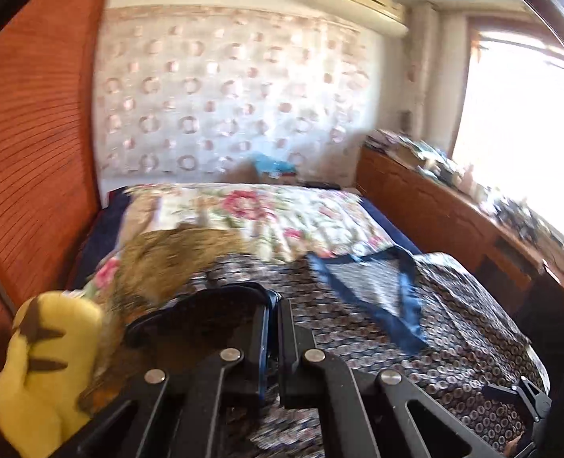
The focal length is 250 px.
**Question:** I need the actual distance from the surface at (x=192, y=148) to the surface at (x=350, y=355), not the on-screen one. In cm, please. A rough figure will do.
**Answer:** 193 centimeters

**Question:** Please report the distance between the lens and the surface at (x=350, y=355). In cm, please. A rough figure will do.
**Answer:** 26 centimeters

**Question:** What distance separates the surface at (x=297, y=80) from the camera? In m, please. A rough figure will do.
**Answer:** 1.75 meters

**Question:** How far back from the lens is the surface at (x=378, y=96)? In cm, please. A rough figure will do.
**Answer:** 199 centimeters

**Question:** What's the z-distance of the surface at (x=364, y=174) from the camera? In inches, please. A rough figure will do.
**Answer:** 88 inches

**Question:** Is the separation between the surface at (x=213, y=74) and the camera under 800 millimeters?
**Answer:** no

